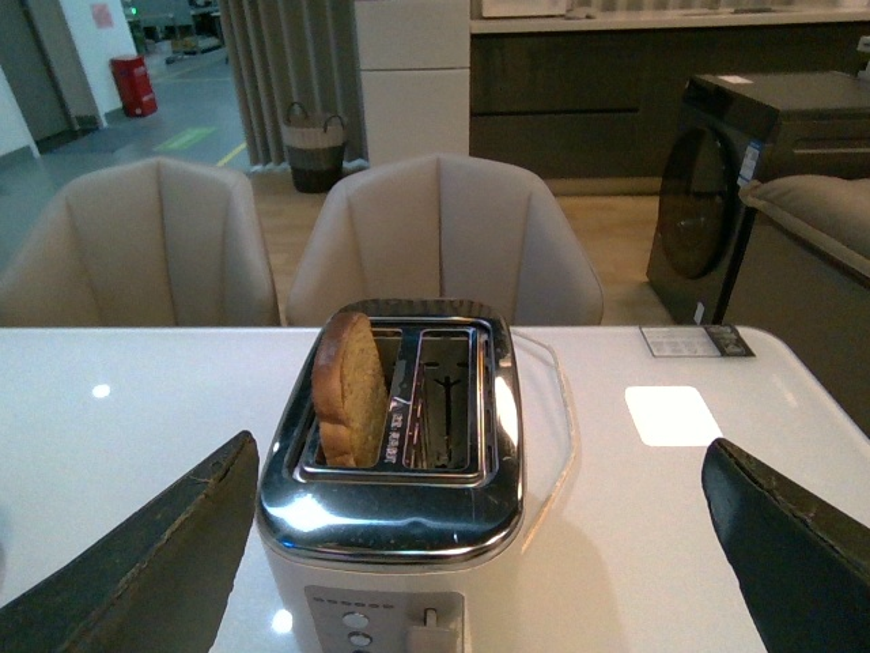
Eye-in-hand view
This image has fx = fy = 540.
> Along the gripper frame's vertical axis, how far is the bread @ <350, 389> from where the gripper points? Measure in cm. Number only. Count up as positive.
-12.5
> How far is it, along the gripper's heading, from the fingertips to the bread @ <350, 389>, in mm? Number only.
191
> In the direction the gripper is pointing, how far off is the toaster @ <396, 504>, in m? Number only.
0.122
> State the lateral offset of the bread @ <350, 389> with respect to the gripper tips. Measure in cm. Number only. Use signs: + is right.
-6.0
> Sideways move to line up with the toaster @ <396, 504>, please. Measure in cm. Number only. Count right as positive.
-2.9
